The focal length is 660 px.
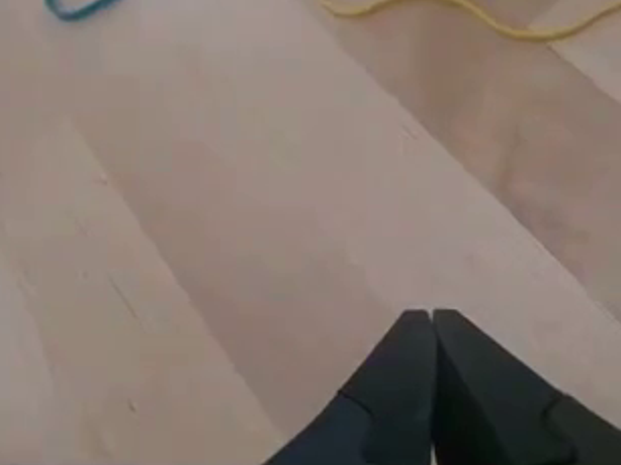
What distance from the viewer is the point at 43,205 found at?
243mm

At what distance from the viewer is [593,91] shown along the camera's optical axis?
0.193 m

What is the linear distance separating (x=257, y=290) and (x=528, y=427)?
0.470 ft

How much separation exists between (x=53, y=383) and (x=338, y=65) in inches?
5.49

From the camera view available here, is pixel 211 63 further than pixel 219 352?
Yes

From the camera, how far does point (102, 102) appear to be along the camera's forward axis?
25.3cm

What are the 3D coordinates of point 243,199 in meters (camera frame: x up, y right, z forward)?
(0.011, -0.021, 0.218)

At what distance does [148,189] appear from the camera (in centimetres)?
23.1

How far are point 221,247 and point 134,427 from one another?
2.37 inches

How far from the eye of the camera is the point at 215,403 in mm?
194

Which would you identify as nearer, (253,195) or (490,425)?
(490,425)

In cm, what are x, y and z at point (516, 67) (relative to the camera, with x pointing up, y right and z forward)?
(5.2, 6.6, 20.4)

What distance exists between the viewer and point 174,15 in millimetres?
258

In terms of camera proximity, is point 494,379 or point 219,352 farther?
point 219,352

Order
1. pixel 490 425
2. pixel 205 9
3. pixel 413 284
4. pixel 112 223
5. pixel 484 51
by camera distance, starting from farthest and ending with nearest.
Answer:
1. pixel 205 9
2. pixel 112 223
3. pixel 484 51
4. pixel 413 284
5. pixel 490 425

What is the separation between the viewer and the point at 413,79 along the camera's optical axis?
0.214m

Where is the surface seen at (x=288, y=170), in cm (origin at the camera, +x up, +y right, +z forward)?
(2.0, -0.7, 21.6)

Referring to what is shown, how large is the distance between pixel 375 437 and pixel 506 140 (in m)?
0.150

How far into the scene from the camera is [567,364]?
16.7cm

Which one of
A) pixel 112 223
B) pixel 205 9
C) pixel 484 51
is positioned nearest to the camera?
pixel 484 51

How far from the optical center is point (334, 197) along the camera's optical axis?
20.7 cm

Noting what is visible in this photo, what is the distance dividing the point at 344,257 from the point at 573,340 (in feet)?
0.228

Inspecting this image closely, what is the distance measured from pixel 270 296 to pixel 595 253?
95mm
